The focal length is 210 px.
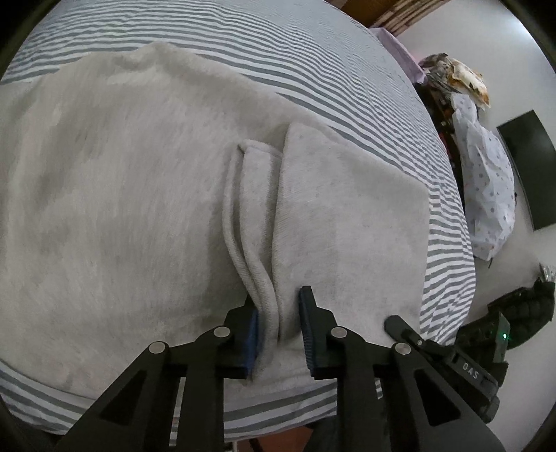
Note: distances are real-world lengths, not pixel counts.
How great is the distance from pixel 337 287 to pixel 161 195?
0.13m

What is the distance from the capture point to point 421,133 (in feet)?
1.34

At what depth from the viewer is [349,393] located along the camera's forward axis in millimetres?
47

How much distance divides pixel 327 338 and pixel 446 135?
6.210 feet

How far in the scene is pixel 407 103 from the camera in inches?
17.03

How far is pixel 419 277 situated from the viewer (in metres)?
0.20

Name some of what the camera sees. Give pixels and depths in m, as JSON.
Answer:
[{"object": "pale grey pants", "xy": [146, 195], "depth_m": 0.105}, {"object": "striped bedsheet", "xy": [313, 66], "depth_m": 0.229}]

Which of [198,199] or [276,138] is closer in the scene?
[198,199]

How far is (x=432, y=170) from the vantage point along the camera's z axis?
36.8 cm

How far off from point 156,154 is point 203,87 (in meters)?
0.07

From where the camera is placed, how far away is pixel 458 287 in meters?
0.35

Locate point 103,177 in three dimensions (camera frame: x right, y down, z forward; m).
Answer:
(-0.104, -0.034, 0.092)

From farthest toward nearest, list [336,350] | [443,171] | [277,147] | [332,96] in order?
[443,171] → [332,96] → [277,147] → [336,350]

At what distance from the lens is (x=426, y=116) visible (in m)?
0.54

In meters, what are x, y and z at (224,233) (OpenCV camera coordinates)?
(-0.032, -0.001, 0.123)

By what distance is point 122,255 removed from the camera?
94 mm

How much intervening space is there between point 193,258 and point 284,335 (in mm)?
72

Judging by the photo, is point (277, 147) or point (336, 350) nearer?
point (336, 350)
